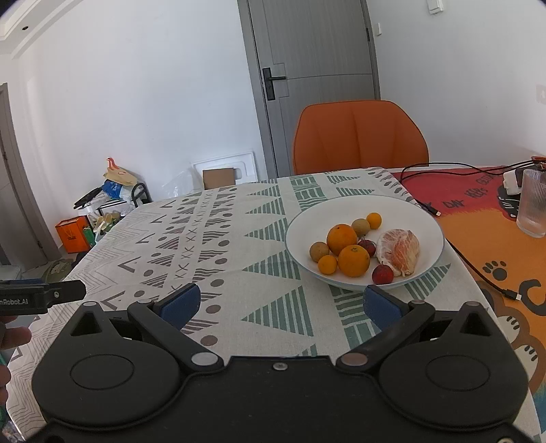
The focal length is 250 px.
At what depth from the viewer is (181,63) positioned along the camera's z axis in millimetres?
1423

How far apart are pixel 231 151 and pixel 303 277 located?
1614 millimetres

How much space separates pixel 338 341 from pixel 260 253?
18.2cm

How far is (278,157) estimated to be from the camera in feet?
5.845

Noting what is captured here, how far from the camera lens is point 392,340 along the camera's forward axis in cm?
6.3

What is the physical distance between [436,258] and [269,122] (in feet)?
5.334

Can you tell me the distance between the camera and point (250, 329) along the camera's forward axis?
0.252 meters

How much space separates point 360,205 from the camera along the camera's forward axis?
0.387 m

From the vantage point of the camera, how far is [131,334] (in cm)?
7.6

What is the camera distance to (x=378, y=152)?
818mm

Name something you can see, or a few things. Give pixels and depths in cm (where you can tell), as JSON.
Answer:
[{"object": "white bowl", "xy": [422, 218], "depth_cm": 31.7}, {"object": "orange chair", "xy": [360, 136], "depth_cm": 82.4}, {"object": "ribbed glass", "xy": [532, 208]}]

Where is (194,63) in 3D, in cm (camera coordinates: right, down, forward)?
(-59.8, -112.3, 143.6)

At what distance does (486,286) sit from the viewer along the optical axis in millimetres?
232

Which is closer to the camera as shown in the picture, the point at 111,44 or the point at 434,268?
the point at 434,268

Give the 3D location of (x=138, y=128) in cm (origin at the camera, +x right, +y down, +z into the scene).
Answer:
(-109.3, -74.4, 163.2)

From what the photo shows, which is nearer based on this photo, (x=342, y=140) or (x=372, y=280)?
(x=372, y=280)

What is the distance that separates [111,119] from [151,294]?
1.954m

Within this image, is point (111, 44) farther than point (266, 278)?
Yes
